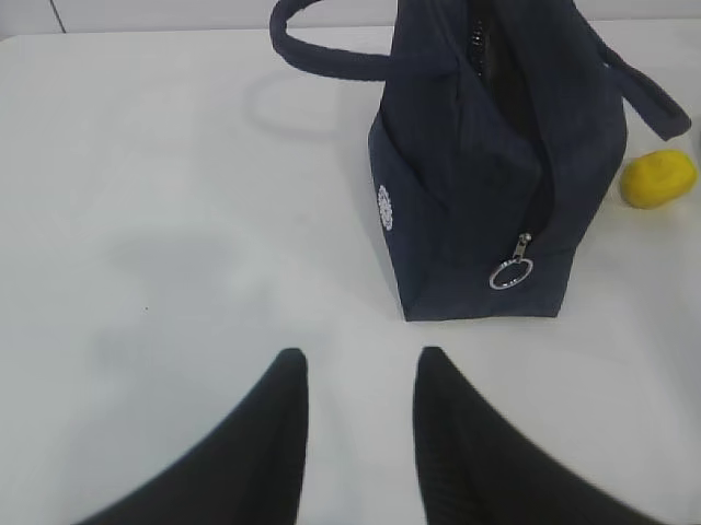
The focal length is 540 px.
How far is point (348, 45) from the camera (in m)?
0.634
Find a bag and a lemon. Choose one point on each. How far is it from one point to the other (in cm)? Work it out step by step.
Bag: at (500, 131), depth ~ 31.2 cm
Lemon: at (661, 175), depth ~ 47.9 cm
Offset in the image plane ~ 18.7 cm
Depth offset = 47.9 - 31.2 = 16.7 cm
Total distance = sqrt(offset in the image plane**2 + depth offset**2) = sqrt(18.7**2 + 16.7**2) = 25.1 cm
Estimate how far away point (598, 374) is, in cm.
41.1
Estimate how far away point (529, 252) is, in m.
0.360
